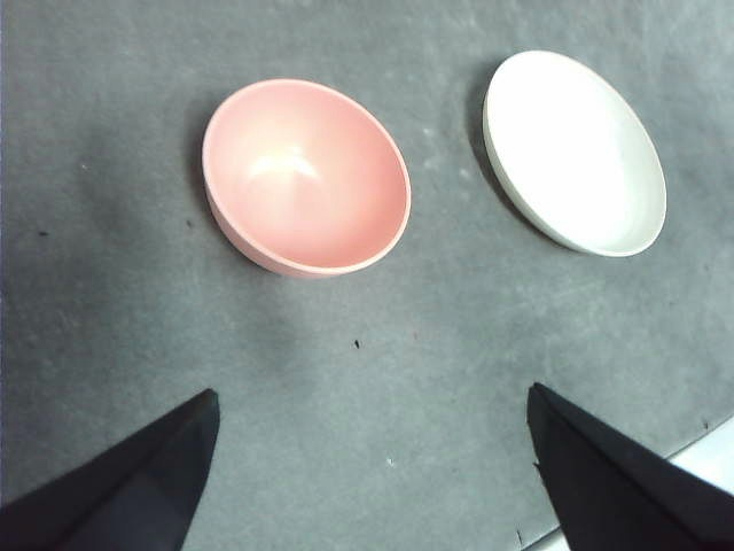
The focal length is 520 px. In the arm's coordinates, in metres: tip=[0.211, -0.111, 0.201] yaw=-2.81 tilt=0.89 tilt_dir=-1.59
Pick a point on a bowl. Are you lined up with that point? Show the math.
Bowl: at (307, 175)
Spot straight below the gripper: (243, 476)
Gap right in the image ≈ 0.020 m
Gap up in the image ≈ 0.186 m
Image right, in the arm's axes = (cos(yaw), sin(yaw)) = (cos(-2.81), sin(-2.81)) = (-0.946, -0.326)
Image up, in the arm's axes = (-sin(yaw), cos(yaw)) = (0.326, -0.946)
Move = gap right × image right + gap up × image up = 0.020 × (-0.946, -0.326) + 0.186 × (0.326, -0.946) = (0.042, -0.182) m
Target = tip + move = (0.211, -0.111) + (0.042, -0.182) = (0.253, -0.293) m
Distance to move = √(0.042² + (-0.182)²) = 0.187 m
Lined up (within 0.02 m)? 0.187 ≥ 0.02, so no
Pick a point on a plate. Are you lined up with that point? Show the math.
Plate: at (575, 149)
Spot straight below the gripper: (243, 476)
Gap right in the image ≈ 0.278 m
Gap up in the image ≈ 0.297 m
Image right, in the arm's axes = (cos(yaw), sin(yaw)) = (cos(-2.81), sin(-2.81)) = (-0.946, -0.326)
Image up, in the arm's axes = (-sin(yaw), cos(yaw)) = (0.326, -0.946)
Move = gap right × image right + gap up × image up = 0.278 × (-0.946, -0.326) + 0.297 × (0.326, -0.946) = (-0.166, -0.372) m
Target = tip + move = (0.211, -0.111) + (-0.166, -0.372) = (0.045, -0.483) m
Distance to move = √((-0.166)² + (-0.372)²) = 0.407 m
Lined up (within 0.02 m)? 0.407 ≥ 0.02, so no
